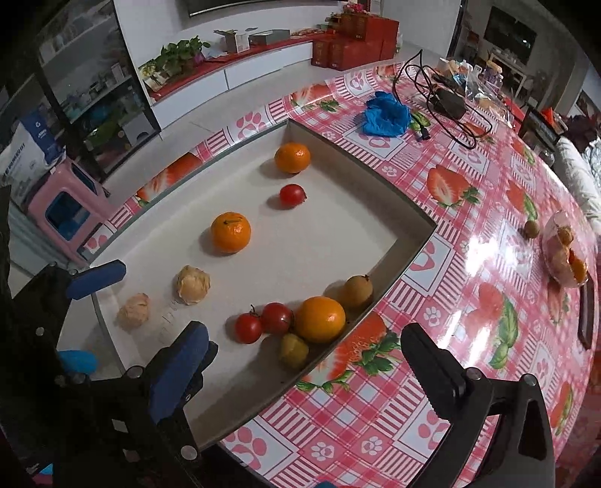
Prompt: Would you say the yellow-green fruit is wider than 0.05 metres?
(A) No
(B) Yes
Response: A

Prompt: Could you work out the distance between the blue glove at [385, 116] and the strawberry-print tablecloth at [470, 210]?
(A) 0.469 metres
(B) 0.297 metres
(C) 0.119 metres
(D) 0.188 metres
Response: D

